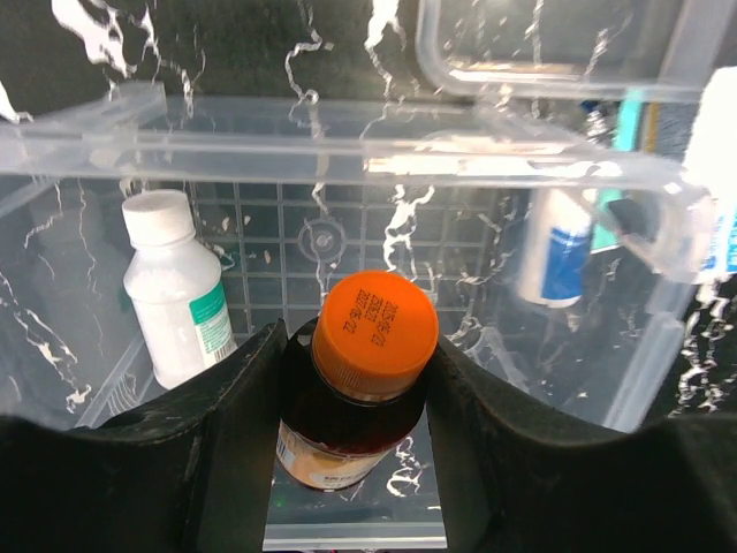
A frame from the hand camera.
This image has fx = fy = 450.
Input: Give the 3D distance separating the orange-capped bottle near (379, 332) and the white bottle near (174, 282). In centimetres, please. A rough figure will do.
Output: About 15 centimetres.
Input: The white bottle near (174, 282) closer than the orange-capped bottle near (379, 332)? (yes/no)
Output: no
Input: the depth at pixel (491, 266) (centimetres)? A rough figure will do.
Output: It's roughly 26 centimetres from the lens.
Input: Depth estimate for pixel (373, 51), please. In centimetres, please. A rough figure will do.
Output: Around 20 centimetres.
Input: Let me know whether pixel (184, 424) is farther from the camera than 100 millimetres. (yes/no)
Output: no
